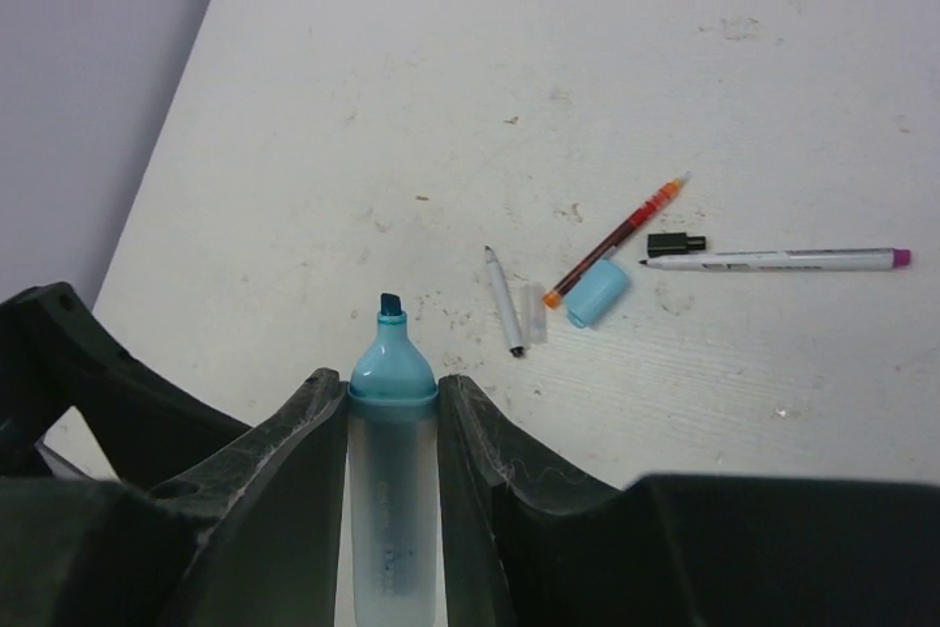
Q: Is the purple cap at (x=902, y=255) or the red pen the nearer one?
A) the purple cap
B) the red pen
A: A) the purple cap
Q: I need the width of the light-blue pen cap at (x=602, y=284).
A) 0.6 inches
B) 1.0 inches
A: B) 1.0 inches
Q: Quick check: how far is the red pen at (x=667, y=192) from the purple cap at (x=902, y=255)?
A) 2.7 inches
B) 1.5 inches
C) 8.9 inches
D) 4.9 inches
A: D) 4.9 inches
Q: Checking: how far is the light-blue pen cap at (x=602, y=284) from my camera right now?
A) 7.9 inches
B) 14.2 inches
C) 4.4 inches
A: B) 14.2 inches
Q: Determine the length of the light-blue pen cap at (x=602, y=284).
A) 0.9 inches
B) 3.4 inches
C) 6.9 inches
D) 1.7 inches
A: D) 1.7 inches
